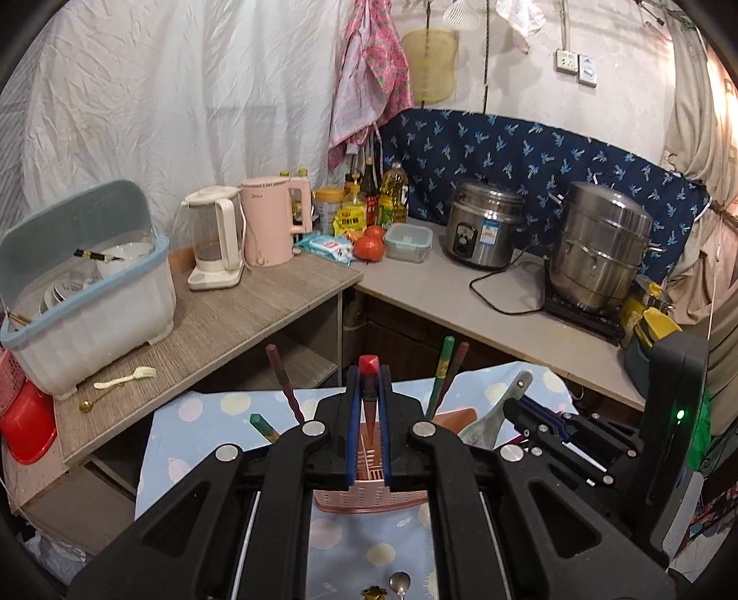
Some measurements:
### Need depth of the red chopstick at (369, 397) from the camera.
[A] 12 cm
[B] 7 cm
A

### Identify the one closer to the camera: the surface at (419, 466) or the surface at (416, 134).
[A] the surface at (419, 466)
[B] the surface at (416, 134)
A

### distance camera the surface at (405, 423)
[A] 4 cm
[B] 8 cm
B

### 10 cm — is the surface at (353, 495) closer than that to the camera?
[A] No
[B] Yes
A

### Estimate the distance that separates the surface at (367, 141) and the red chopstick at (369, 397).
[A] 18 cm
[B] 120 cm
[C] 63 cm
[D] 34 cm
B

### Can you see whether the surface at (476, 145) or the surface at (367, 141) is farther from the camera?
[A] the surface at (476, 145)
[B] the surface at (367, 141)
B

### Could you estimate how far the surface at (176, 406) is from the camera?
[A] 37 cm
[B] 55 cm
A

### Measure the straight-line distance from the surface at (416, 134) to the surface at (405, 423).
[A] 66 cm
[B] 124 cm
B

